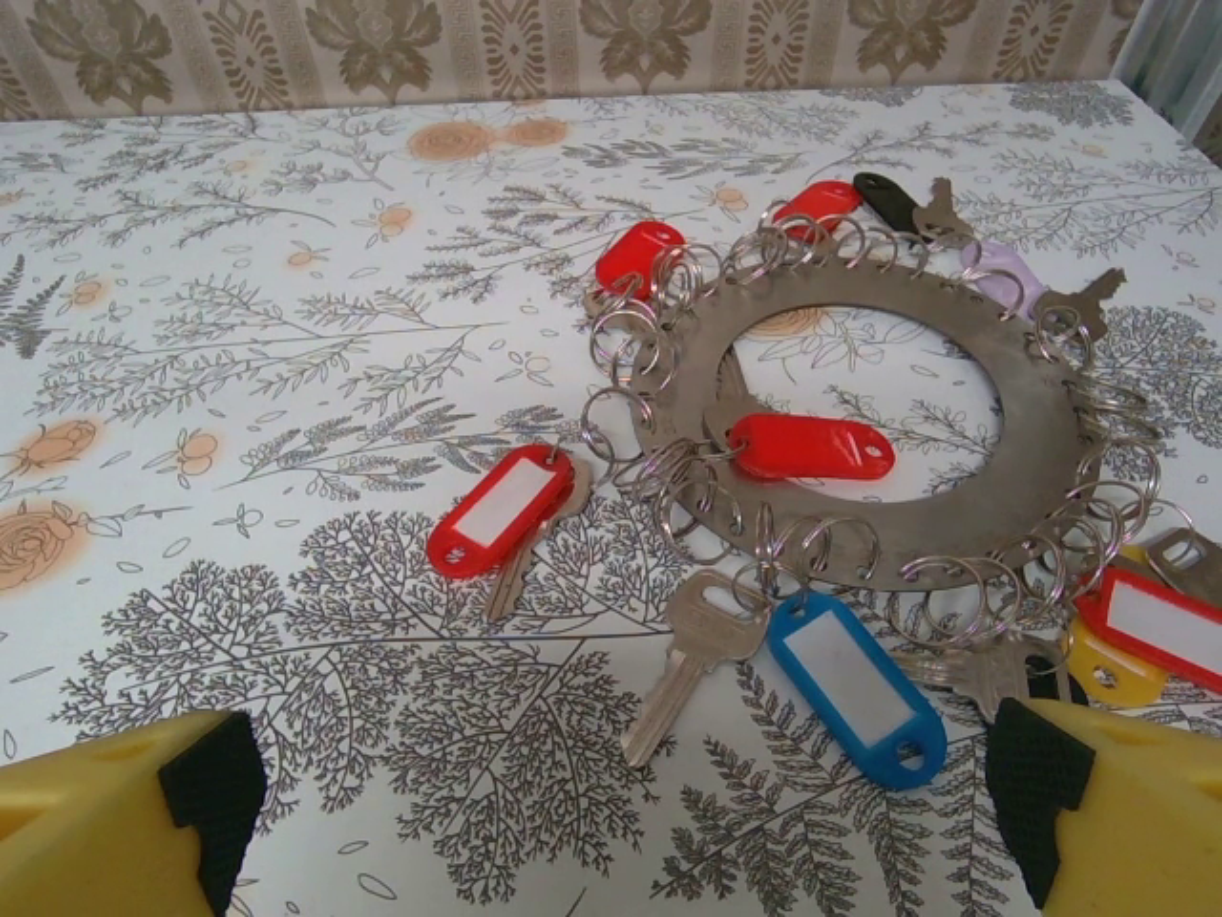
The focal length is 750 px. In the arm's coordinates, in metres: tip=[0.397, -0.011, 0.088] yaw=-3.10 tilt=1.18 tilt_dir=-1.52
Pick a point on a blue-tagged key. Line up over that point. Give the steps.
Blue-tagged key: at (854, 682)
Going straight down, the gripper lands at: (632, 886)
Offset right in the picture ≈ 0.053 m
Offset up in the picture ≈ 0.040 m
Picture right, in the arm's axes = (cos(yaw), sin(yaw)) = (cos(-3.10), sin(-3.10)) = (-0.999, -0.042)
Picture up, in the arm's axes = (-sin(yaw), cos(yaw)) = (0.042, -0.999)
Move = offset right · picture right + offset up · picture up = 0.053 · (-0.999, -0.042) + 0.040 · (0.042, -0.999) = (-0.051, -0.042) m
New position = tip + move = (0.397, -0.011) + (-0.051, -0.042) = (0.346, -0.053) m
Distance to move = √((-0.051)² + (-0.042)²) = 0.066 m
Lined up before moving (within 0.02 m)? 0.066 ≥ 0.02, so no
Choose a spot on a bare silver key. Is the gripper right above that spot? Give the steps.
Bare silver key: at (692, 660)
Going straight down, the gripper lands at: (632, 886)
Offset right in the picture ≈ 0.016 m
Offset up in the picture ≈ 0.048 m
Picture right, in the arm's axes = (cos(yaw), sin(yaw)) = (cos(-3.10), sin(-3.10)) = (-0.999, -0.042)
Picture up, in the arm's axes = (-sin(yaw), cos(yaw)) = (0.042, -0.999)
Move = offset right · picture right + offset up · picture up = 0.016 · (-0.999, -0.042) + 0.048 · (0.042, -0.999) = (-0.014, -0.049) m
New position = tip + move = (0.397, -0.011) + (-0.014, -0.049) = (0.383, -0.060) m
Distance to move = √((-0.014)² + (-0.049)²) = 0.051 m
Lined up (within 0.02 m)? 0.051 ≥ 0.02, so no
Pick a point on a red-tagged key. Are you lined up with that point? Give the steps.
Red-tagged key: at (501, 512)
Going straight down, the gripper lands at: (632, 886)
Offset right in the picture ≈ -0.033 m
Offset up in the picture ≈ 0.090 m
Picture right, in the arm's axes = (cos(yaw), sin(yaw)) = (cos(-3.10), sin(-3.10)) = (-0.999, -0.042)
Picture up, in the arm's axes = (-sin(yaw), cos(yaw)) = (0.042, -0.999)
Move = offset right · picture right + offset up · picture up = -0.033 · (-0.999, -0.042) + 0.090 · (0.042, -0.999) = (0.037, -0.089) m
New position = tip + move = (0.397, -0.011) + (0.037, -0.089) = (0.434, -0.100) m
Distance to move = √(0.037² + (-0.089)²) = 0.096 m
Lined up (within 0.02 m)? 0.096 ≥ 0.02, so no
